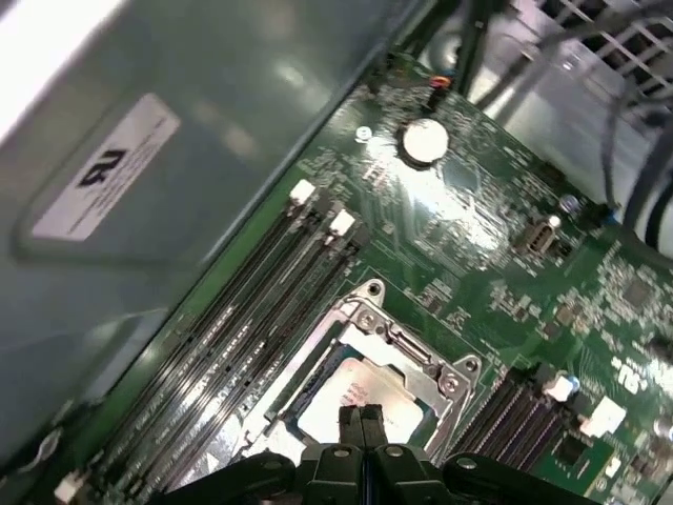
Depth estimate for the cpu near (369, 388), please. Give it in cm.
17.7
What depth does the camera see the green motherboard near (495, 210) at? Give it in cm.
19.2
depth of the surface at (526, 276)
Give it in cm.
19.2
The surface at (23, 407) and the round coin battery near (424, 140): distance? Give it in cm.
17.4
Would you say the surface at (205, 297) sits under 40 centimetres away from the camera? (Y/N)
Y.
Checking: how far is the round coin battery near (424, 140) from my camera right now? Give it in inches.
7.3
